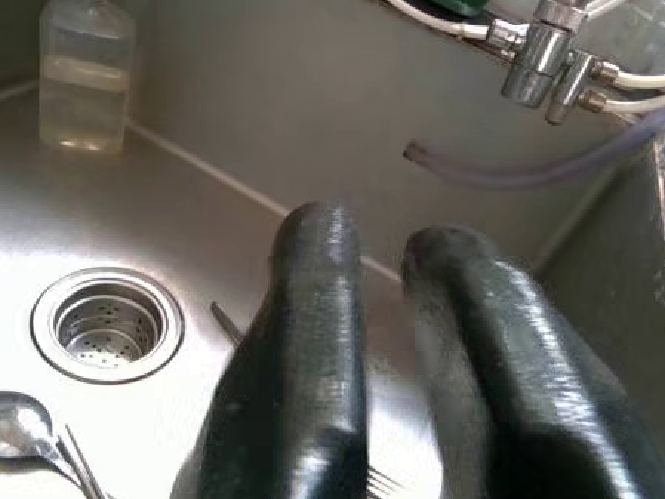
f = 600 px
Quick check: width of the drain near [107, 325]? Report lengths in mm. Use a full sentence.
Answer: From the image, the width of the drain near [107, 325] is estimated at 108 mm.
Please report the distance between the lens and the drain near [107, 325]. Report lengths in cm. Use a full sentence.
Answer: The drain near [107, 325] sits 46.4 cm from the camera.
